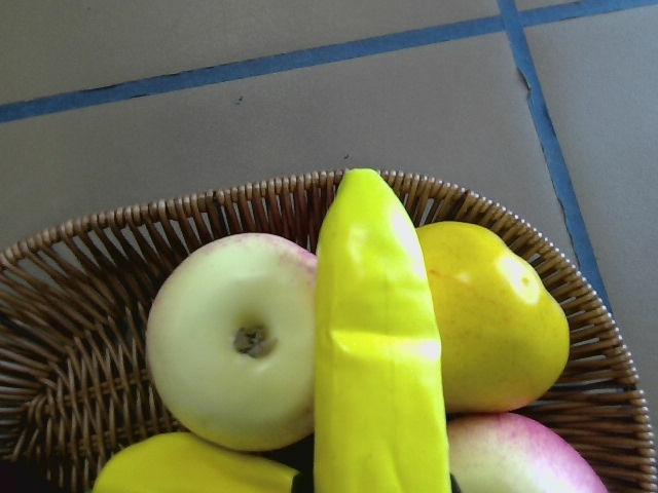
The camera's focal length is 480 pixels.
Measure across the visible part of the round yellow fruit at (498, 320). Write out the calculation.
Real size ≈ 6.6 cm
Edges: (484, 228), (513, 407)
Apparent size = sqrt((513 - 484)^2 + (407 - 228)^2) = 181 px
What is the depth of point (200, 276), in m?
0.165
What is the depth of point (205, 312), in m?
0.158
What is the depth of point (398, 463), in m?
0.118
